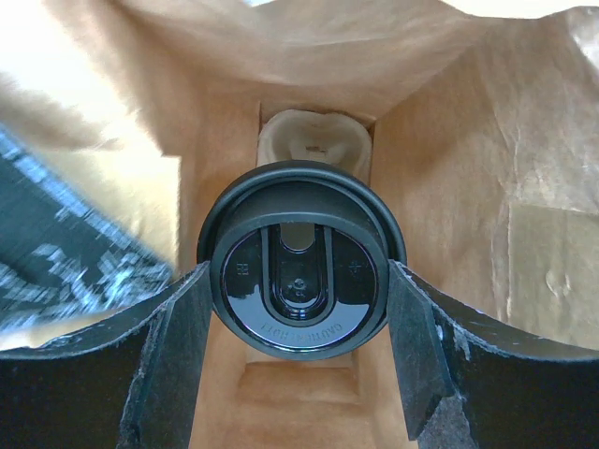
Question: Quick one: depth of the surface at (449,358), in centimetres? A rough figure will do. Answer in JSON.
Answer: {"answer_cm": 8}

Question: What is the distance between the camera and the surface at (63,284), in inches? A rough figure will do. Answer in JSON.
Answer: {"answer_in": 4}

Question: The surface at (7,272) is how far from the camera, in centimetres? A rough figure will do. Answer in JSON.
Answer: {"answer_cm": 8}

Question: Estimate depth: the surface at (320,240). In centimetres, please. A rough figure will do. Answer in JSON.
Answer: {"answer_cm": 14}

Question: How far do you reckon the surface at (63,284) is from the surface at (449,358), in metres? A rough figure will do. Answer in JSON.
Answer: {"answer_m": 0.10}

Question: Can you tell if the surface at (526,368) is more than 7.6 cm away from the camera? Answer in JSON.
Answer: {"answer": false}

